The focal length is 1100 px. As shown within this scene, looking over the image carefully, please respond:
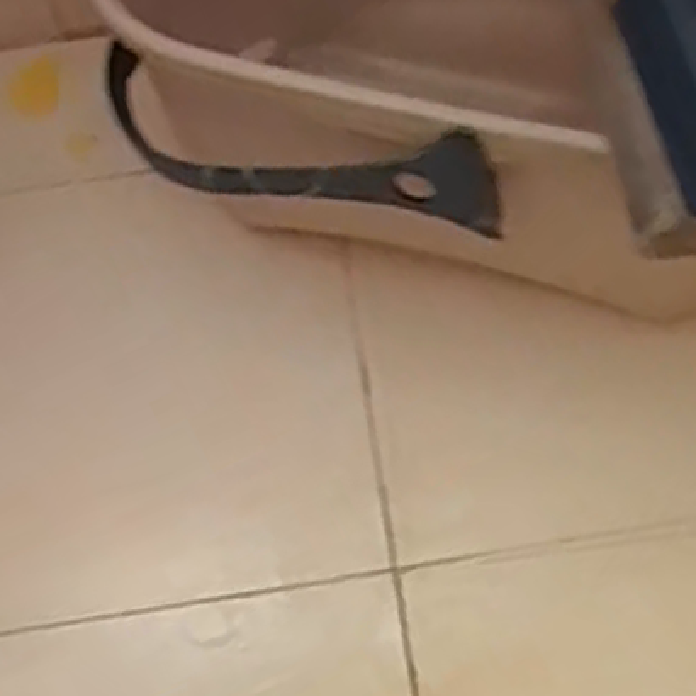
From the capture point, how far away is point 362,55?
74.8cm

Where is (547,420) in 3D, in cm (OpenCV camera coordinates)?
(11.6, 4.2, 63.1)

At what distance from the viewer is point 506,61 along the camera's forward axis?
76.3cm

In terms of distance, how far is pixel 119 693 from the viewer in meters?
0.576

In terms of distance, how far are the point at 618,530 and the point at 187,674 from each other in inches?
9.73

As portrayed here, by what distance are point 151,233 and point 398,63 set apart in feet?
0.654

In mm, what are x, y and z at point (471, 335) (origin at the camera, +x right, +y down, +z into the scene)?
(75, -7, 664)

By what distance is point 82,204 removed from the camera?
0.755 meters

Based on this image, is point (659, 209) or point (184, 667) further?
point (184, 667)

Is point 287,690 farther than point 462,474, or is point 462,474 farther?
point 462,474

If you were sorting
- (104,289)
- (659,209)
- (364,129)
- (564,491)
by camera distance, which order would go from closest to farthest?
(659,209) < (364,129) < (564,491) < (104,289)

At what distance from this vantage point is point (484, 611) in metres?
0.577

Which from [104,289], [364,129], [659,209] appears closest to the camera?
[659,209]

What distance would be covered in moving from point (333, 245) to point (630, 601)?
0.284 m

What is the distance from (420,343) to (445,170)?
0.153m

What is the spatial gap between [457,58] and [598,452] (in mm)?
299

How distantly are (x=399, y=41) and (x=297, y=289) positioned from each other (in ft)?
0.601

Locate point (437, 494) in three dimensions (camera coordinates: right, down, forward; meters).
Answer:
(0.051, 0.083, 0.617)

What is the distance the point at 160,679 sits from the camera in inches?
22.78

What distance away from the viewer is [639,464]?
608 mm

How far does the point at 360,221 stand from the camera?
2.264ft

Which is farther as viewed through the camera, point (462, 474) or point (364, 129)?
point (462, 474)

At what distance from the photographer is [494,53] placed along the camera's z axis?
2.488 feet
